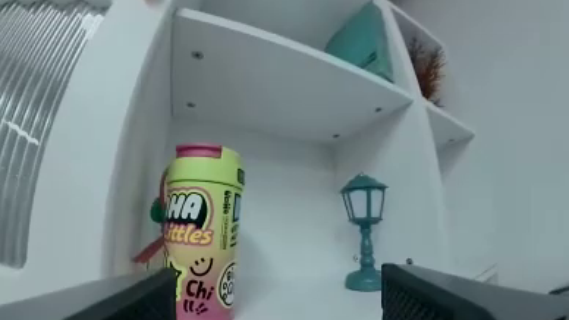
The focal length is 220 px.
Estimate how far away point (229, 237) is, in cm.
20.4
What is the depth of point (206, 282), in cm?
17.8
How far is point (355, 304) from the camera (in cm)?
24.7
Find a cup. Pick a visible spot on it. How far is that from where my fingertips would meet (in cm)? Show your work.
Where the fingertips would meet: at (297, 262), depth ≈ 11.0 cm
Cup: at (200, 235), depth ≈ 18.7 cm
Forward = object depth - fingertip depth = 18.7 - 11.0 = 7.7 cm
Right of the fingertips ≈ -8.2 cm
Down from the fingertips ≈ 1.4 cm
Distance = sqrt(forward^2 + right^2 + down^2) = sqrt(7.7^2 + (-8.2)^2 + 1.4^2) = 11.3 cm
